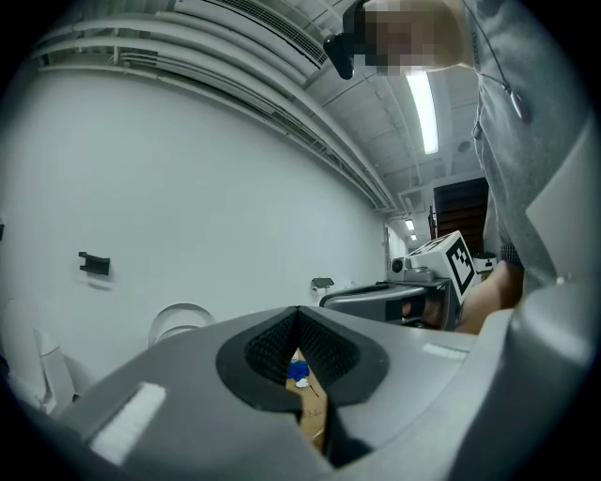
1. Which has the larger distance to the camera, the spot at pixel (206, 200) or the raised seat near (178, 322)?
The spot at pixel (206, 200)
